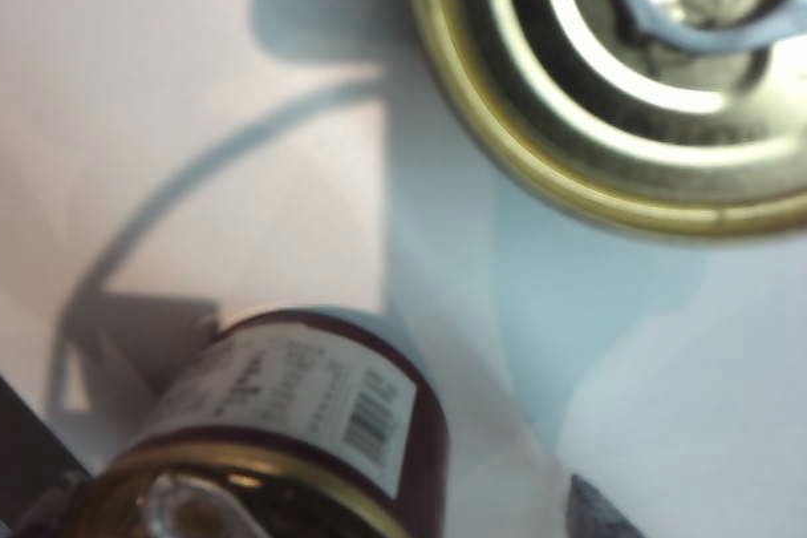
1. Need the vertical delta between the gripper's pointing axis and the can at x=292, y=450 in gripper coordinates.
Up: 2.0 cm
2. how far left-right is the can at x=292, y=450 relative to the hand
Left: 0.3 cm
